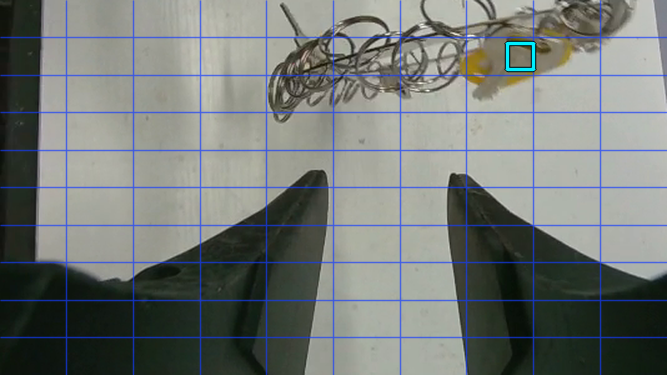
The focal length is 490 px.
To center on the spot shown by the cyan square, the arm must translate right.
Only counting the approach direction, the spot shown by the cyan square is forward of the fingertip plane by 4 centimetres.
